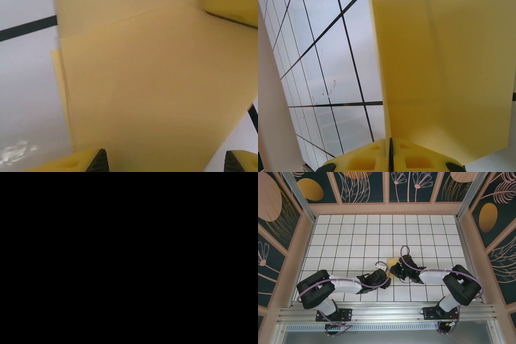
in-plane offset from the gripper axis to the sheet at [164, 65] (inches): 0.0 left / 0.9 up
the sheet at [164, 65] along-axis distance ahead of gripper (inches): 1.0
